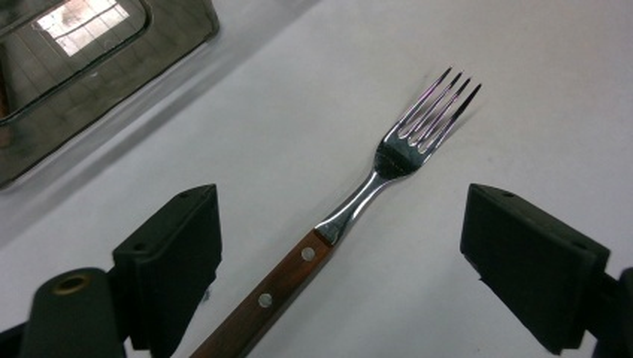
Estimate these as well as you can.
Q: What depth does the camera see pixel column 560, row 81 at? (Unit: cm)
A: 18 centimetres
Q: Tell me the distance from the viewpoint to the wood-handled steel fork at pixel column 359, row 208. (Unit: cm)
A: 16 centimetres
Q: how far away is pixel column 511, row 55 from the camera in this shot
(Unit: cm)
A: 18 centimetres
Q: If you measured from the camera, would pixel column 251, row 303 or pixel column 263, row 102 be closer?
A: pixel column 251, row 303
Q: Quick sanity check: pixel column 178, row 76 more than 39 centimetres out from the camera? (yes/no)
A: no
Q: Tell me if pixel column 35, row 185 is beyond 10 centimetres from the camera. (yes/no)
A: yes
